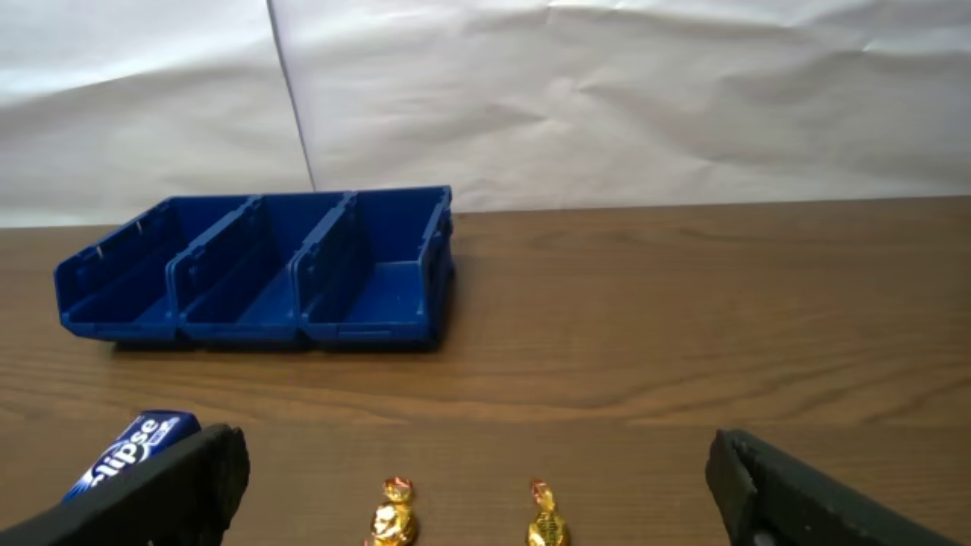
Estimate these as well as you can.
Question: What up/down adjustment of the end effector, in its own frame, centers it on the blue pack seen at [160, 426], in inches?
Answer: Down 5.9 in.

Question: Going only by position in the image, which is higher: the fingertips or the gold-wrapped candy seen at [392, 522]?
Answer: The fingertips.

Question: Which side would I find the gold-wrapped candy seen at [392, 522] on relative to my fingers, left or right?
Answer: Left.

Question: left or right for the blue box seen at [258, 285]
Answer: Left.

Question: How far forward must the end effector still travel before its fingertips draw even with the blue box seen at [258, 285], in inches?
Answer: 12.8 in.

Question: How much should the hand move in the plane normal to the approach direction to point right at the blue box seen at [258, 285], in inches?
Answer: Left 8.5 in and down 6.0 in.

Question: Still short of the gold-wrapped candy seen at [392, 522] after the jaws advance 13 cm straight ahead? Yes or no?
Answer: No.

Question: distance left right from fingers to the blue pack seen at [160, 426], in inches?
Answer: Left 7.9 in.

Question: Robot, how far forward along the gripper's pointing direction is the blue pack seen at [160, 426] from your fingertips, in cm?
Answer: 14.5 cm.

